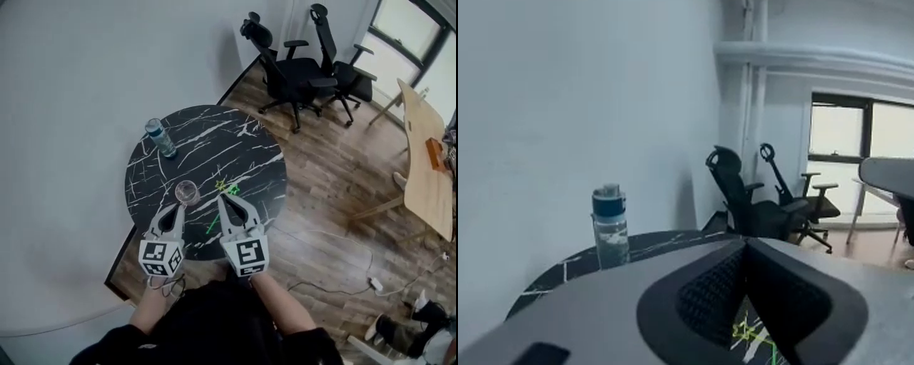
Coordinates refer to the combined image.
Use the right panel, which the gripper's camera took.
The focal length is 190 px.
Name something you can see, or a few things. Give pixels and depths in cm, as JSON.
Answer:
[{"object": "bottle", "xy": [608, 225], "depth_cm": 41.3}]

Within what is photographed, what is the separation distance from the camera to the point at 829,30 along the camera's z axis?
1318mm

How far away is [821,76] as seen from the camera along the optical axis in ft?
5.412

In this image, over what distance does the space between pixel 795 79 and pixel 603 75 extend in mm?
2139

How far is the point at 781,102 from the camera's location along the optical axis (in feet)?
6.314

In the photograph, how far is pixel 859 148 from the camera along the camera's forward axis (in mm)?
1837

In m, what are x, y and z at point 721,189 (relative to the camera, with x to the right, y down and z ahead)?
(0.287, 0.060, 1.533)

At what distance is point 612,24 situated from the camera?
24.65 inches

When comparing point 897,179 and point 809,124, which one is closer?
point 897,179

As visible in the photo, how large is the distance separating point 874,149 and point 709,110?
2.333 meters

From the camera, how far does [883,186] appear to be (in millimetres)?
95

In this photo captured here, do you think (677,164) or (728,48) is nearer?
(677,164)

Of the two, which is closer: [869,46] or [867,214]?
[869,46]

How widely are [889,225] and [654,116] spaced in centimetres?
308.1

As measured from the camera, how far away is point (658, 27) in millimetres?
868

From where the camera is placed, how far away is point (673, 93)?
1.181 meters

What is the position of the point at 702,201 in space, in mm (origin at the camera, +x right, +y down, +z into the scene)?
(164, 203, 2010)

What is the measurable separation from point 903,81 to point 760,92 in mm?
1996
